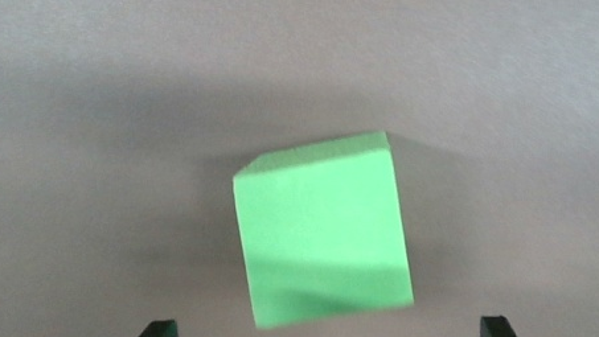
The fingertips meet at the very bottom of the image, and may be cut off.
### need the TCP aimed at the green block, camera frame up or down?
Up.

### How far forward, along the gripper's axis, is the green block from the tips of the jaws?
2.7 centimeters.

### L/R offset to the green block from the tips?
Left: 0.7 centimeters.

